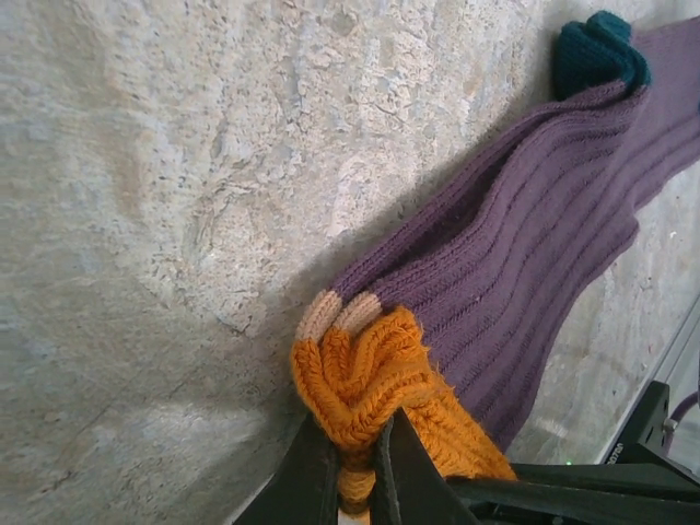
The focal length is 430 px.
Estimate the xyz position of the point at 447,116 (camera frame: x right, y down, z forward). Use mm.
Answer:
(26, -40, 114)

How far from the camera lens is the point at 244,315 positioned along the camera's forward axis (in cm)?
8.3

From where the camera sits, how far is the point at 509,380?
136 millimetres

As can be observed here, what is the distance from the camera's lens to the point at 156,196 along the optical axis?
0.227 ft

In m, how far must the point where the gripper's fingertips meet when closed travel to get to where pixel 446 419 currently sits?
0.024

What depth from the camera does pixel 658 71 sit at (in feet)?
0.602

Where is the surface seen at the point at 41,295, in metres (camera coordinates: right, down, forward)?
(-0.044, 0.004, 0.061)

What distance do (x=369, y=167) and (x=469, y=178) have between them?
0.105 ft

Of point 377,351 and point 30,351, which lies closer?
point 30,351

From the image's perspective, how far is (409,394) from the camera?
8.5 centimetres

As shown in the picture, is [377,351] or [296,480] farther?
[377,351]

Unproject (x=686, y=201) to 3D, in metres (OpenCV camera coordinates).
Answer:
(0.238, -0.044, 0.299)

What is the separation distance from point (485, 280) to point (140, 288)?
0.085 m

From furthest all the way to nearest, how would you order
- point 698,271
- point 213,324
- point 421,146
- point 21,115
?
point 698,271 > point 421,146 > point 213,324 > point 21,115

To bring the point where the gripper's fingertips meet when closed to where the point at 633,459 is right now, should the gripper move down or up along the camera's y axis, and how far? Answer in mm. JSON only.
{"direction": "down", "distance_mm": 91}

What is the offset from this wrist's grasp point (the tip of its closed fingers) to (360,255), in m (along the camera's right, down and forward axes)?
(0.001, -0.035, 0.005)

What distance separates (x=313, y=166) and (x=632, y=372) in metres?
0.278

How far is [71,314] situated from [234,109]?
0.042 meters

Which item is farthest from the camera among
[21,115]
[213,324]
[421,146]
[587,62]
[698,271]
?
[698,271]

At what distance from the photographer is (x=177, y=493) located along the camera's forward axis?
3.10 inches

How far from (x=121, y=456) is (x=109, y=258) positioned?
0.110 ft

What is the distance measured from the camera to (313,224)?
90 millimetres

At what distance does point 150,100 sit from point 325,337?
5.3cm

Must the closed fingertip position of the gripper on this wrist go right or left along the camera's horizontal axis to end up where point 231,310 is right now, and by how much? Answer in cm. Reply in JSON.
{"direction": "left", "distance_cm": 2.3}

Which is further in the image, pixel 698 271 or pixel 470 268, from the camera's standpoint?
pixel 698 271

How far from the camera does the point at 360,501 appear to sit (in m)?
0.080

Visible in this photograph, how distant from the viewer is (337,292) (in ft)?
0.301
